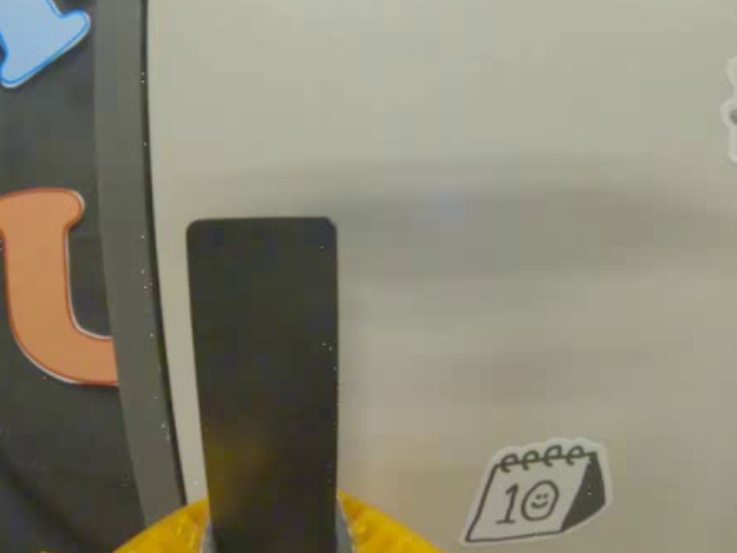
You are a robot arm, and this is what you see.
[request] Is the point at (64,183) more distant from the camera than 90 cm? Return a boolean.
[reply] false
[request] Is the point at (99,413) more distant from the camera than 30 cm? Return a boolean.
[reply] true
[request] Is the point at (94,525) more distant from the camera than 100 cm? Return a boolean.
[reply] false
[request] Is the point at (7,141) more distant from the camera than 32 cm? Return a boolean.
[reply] true
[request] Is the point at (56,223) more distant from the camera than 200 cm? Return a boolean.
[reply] false
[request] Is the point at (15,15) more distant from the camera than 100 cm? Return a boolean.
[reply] false
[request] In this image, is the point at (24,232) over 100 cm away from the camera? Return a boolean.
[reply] false
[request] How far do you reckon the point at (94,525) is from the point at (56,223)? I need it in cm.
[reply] 52.0
